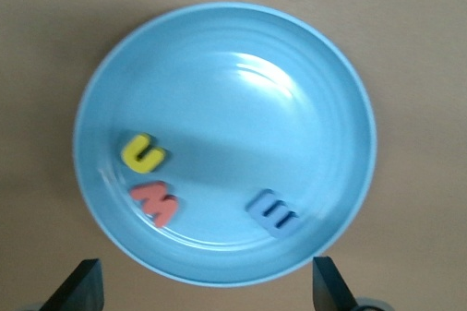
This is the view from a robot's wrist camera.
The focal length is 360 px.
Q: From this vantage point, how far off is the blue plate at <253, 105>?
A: 24.4 cm.
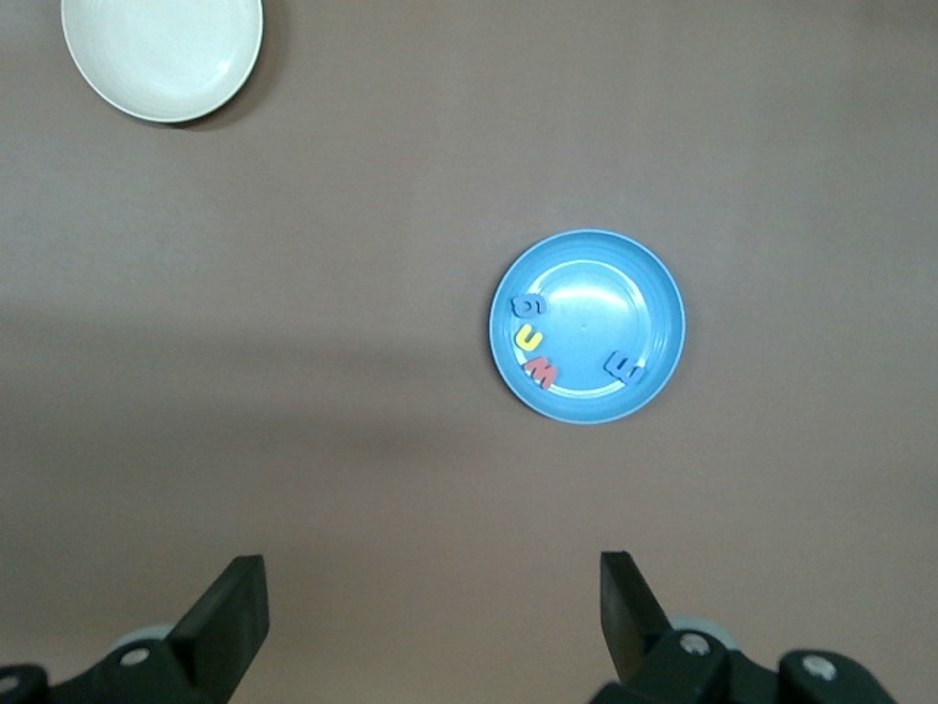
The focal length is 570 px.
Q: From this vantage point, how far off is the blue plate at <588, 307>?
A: 58.8 cm.
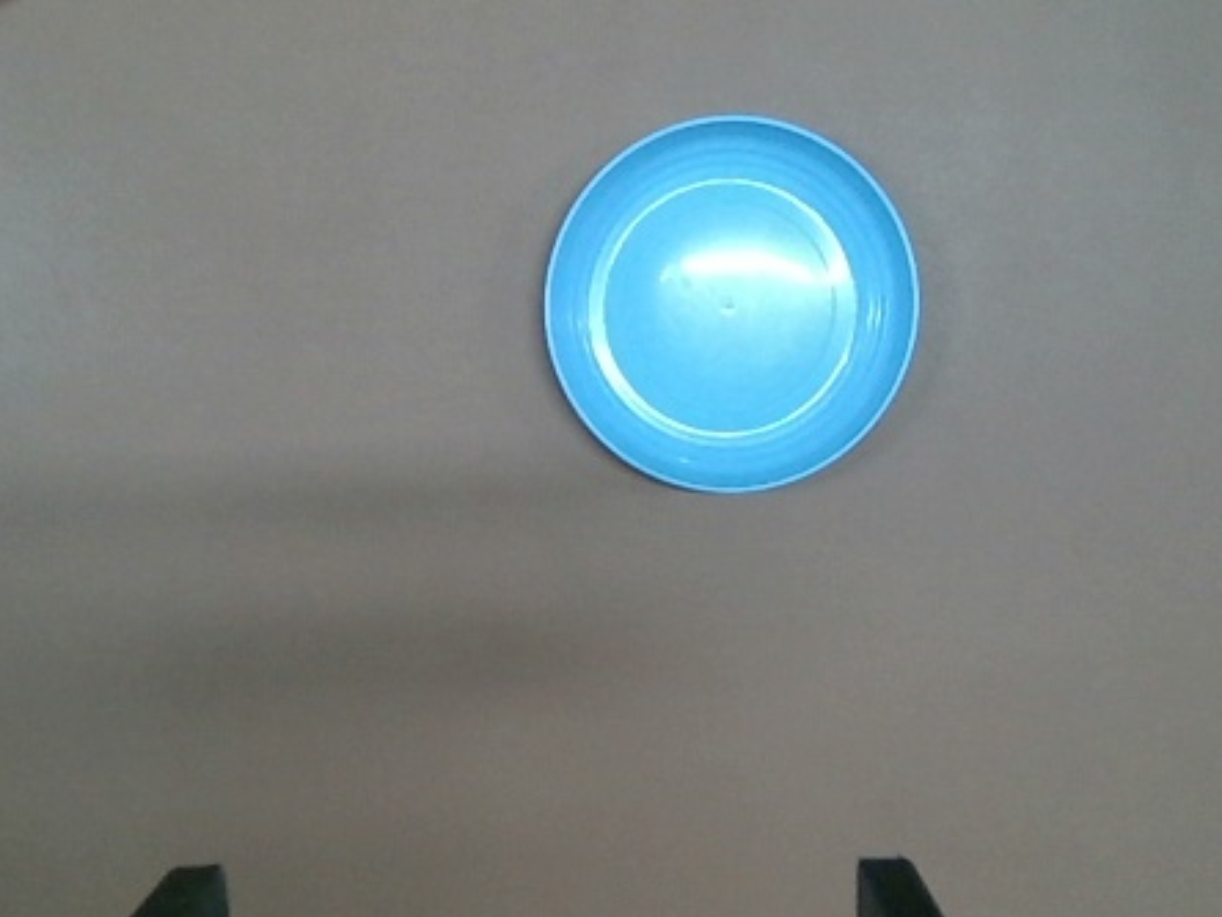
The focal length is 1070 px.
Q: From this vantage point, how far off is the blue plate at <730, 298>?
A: 57.7 cm.
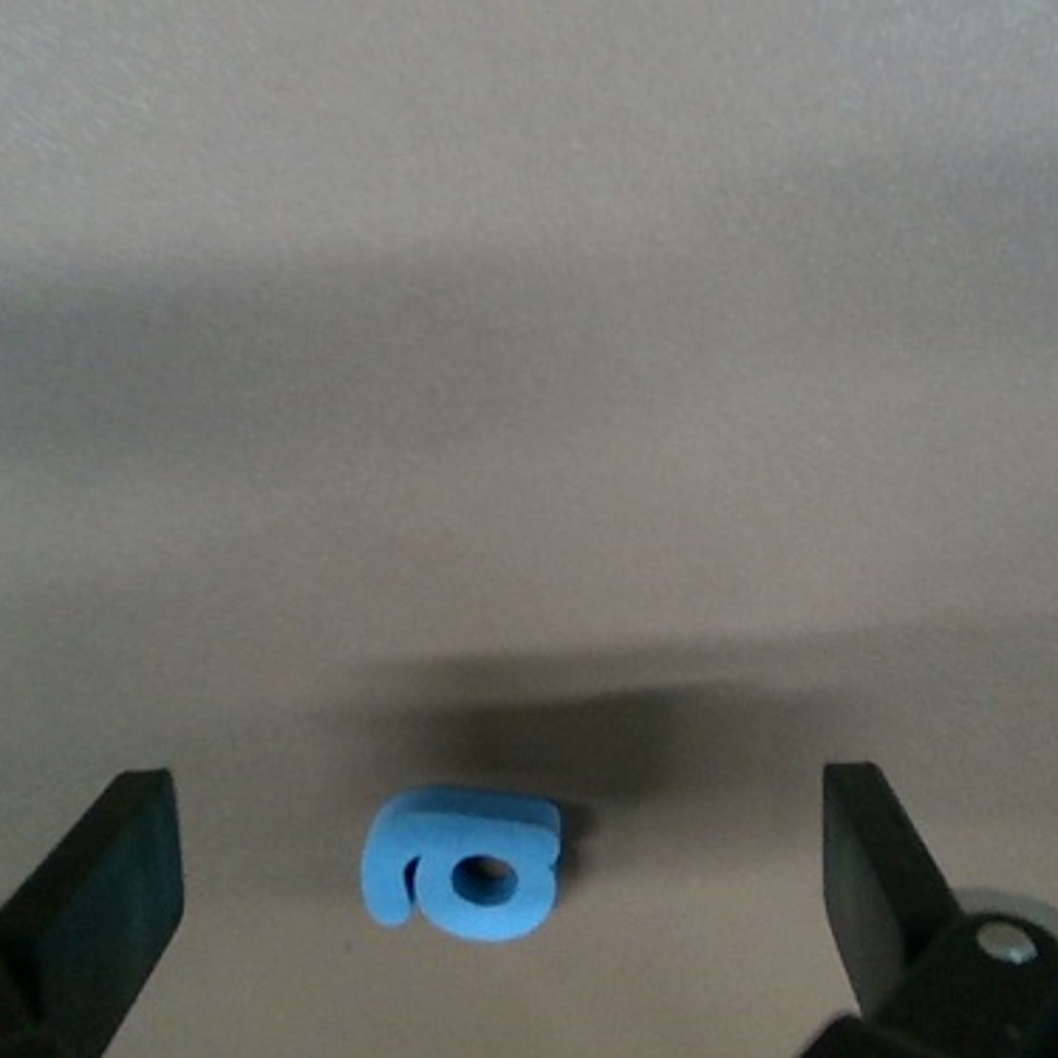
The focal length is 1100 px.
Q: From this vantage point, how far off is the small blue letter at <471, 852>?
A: 18.0 cm.
